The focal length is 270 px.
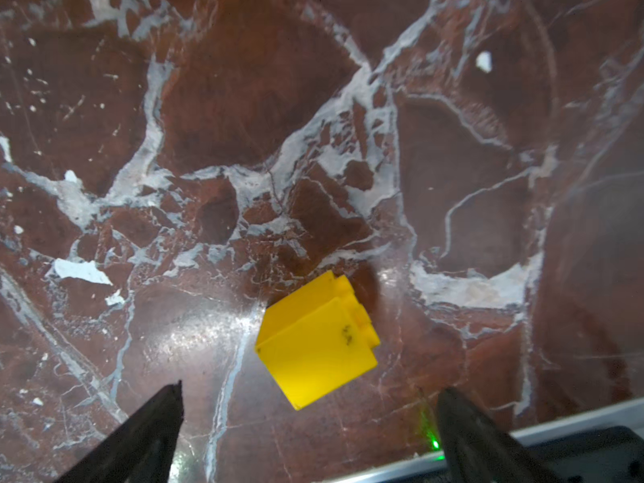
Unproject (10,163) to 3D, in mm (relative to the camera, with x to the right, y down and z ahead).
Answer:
(-139, -33, 112)

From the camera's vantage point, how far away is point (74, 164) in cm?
11.4

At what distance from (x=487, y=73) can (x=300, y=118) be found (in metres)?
0.080

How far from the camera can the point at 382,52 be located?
0.114m

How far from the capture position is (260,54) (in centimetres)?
11.1

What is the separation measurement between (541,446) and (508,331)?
0.067 meters

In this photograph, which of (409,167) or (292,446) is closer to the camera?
(409,167)

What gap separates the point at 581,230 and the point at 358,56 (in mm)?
127

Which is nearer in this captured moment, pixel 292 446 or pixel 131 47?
pixel 131 47

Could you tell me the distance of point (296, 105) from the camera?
0.379 ft

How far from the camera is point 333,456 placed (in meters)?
0.155

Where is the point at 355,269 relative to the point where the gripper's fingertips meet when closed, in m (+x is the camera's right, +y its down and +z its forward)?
(0.023, -0.038, 0.038)

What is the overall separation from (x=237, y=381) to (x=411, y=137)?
0.462 feet

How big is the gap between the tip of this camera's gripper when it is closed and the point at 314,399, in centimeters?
1.8

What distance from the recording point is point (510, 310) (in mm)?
142

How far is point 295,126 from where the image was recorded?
0.117m

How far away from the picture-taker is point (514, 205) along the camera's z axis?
5.14 inches

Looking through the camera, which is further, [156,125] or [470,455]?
[156,125]

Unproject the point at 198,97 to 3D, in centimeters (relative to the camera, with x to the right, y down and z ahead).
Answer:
(-5.3, -5.7, 11.2)

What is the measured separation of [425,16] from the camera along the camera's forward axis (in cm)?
11.2

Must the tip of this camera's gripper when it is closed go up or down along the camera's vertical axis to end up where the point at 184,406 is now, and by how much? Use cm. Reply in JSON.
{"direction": "down", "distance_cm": 3.3}

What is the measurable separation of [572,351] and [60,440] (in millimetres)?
281

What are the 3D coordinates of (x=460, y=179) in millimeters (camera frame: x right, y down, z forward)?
(62, -26, 127)

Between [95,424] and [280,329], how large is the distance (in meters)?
0.132

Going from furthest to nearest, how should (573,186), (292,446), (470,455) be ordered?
1. (292,446)
2. (573,186)
3. (470,455)

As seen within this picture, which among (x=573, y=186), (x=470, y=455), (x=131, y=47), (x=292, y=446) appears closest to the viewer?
(x=470, y=455)

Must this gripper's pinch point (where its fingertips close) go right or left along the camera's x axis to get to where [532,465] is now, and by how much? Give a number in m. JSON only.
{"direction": "right", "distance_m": 0.053}
